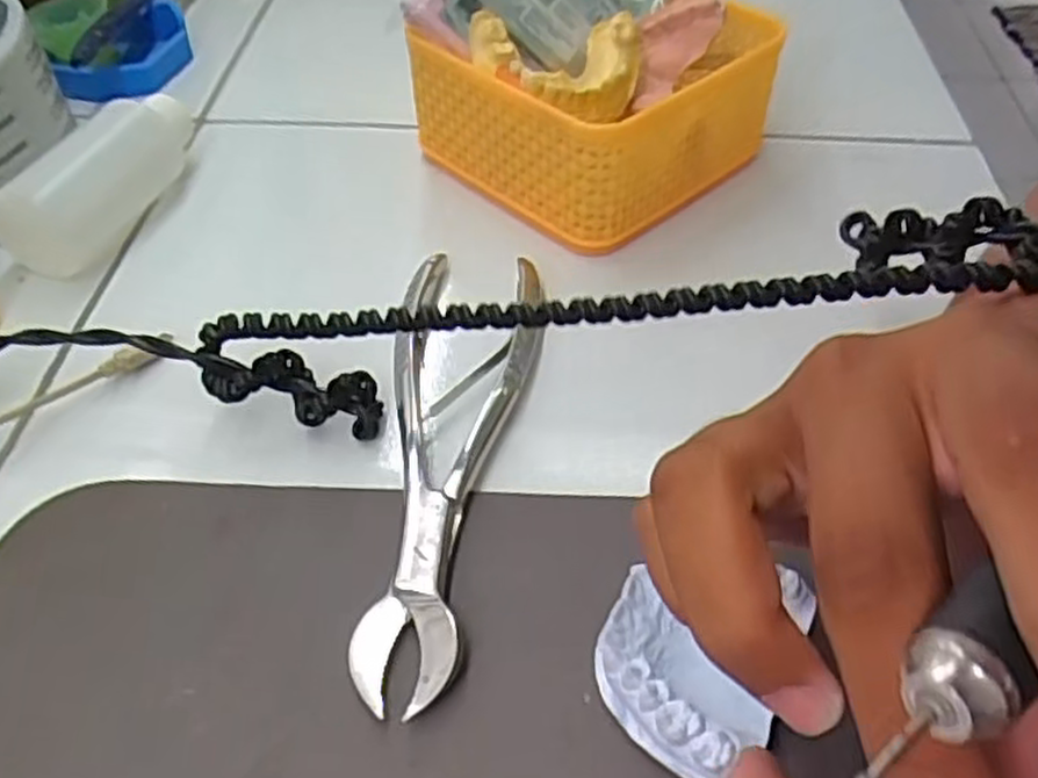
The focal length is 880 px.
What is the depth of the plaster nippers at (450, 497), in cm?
30.7
